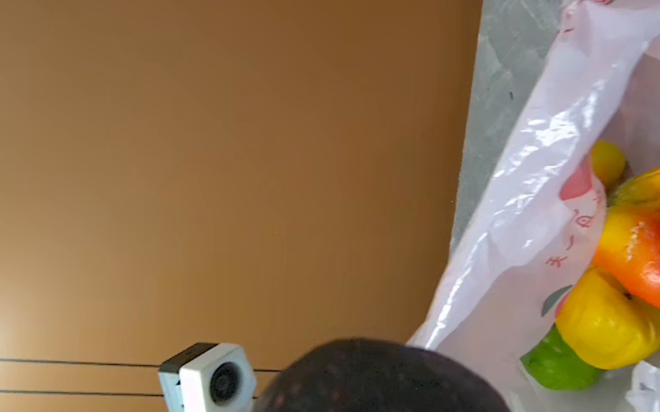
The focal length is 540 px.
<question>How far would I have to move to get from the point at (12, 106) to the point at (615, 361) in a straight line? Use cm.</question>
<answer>70.2 centimetres.</answer>
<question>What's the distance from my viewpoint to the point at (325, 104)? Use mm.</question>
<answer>769 millimetres.</answer>
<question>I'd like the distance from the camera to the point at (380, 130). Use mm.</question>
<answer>787 millimetres.</answer>
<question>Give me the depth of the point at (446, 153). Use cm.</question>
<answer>80.9 centimetres.</answer>
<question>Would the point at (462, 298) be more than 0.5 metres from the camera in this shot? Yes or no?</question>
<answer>No.</answer>
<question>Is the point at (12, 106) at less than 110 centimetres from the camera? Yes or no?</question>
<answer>Yes.</answer>
